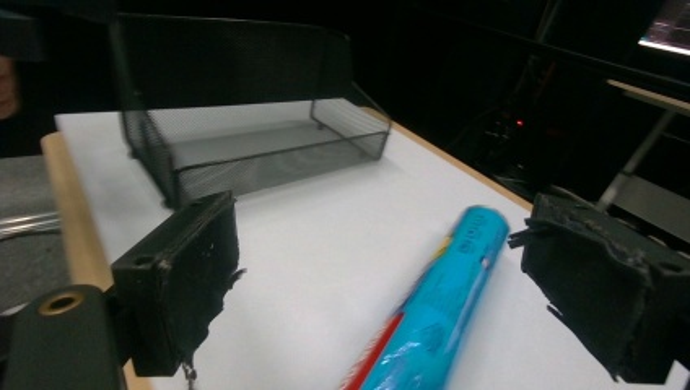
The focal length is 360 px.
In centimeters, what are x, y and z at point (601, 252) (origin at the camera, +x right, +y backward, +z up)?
(4.8, -6.6, -1.1)

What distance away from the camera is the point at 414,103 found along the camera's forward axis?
1685 millimetres

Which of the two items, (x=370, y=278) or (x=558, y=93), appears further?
(x=558, y=93)

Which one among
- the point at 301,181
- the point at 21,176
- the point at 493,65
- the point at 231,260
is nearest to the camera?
the point at 231,260

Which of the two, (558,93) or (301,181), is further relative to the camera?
(558,93)

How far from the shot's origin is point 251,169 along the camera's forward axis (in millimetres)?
378

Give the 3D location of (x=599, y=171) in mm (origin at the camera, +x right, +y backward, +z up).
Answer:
(1245, -1713, 113)

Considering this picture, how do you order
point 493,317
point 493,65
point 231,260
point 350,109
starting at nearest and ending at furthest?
1. point 231,260
2. point 493,317
3. point 350,109
4. point 493,65

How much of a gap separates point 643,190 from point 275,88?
5.647ft

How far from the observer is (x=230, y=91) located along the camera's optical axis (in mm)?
499

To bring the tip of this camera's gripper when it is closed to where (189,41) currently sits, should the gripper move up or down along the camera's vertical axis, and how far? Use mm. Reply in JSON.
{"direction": "up", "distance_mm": 195}

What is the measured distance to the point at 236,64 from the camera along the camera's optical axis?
0.483 metres

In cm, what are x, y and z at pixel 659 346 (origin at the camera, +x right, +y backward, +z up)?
(5.4, -6.1, -2.6)

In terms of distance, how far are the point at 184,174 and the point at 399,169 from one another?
321mm

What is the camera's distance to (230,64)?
47.8 cm

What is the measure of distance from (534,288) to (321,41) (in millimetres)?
444

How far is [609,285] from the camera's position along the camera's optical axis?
65mm

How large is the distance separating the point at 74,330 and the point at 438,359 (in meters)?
0.206

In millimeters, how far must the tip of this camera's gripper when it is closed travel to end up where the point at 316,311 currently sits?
208

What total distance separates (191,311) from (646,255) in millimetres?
86

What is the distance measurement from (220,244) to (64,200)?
37.7cm

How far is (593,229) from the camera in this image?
0.070m

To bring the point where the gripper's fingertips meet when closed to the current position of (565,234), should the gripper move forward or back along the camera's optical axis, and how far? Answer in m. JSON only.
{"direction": "back", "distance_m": 0.037}

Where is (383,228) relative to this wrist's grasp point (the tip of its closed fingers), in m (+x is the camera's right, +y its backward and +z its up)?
(0.036, -0.300, -0.033)

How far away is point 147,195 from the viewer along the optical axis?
1.229 feet

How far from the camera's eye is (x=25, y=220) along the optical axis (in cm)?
105.0

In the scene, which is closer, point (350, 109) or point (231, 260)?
point (231, 260)
